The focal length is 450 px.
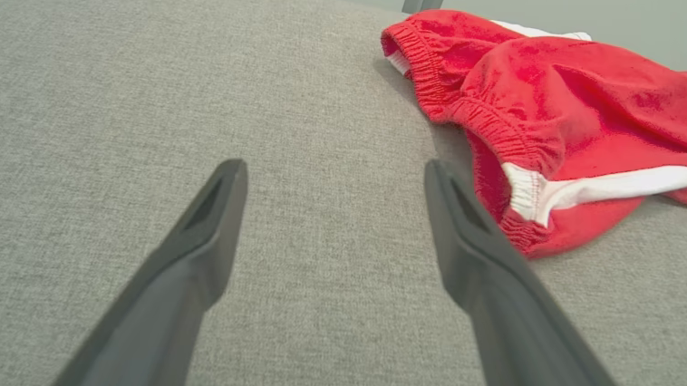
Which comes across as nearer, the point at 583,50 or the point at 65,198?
the point at 65,198

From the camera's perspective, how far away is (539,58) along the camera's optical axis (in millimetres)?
283

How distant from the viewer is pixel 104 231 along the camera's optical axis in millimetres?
181

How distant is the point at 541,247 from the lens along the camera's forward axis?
0.687 feet

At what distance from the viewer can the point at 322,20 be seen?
0.36 meters

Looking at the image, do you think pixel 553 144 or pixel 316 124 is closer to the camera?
pixel 553 144

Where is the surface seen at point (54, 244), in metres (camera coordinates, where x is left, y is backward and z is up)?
(0.115, -0.173, -0.021)

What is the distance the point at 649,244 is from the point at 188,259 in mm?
259

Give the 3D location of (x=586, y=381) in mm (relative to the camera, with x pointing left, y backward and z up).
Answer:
(-33, -62, -25)

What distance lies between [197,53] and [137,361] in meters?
0.25

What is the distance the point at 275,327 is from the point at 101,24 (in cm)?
24.3

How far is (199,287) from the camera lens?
0.265 feet

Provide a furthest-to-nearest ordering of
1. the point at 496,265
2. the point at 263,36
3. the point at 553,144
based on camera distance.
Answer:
1. the point at 263,36
2. the point at 553,144
3. the point at 496,265

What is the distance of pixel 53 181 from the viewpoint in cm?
19.0

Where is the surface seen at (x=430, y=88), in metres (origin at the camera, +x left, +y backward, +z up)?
(-0.058, -0.285, 0.069)

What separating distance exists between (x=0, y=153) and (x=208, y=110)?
0.332 ft

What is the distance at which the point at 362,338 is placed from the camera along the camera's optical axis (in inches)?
7.07

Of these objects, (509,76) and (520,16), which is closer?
(509,76)

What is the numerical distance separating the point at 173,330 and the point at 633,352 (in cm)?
20.9

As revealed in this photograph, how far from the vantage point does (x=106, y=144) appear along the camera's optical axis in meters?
0.21

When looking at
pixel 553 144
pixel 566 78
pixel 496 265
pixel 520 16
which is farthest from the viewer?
pixel 520 16

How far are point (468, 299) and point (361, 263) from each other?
0.12 m

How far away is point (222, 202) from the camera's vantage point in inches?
3.56
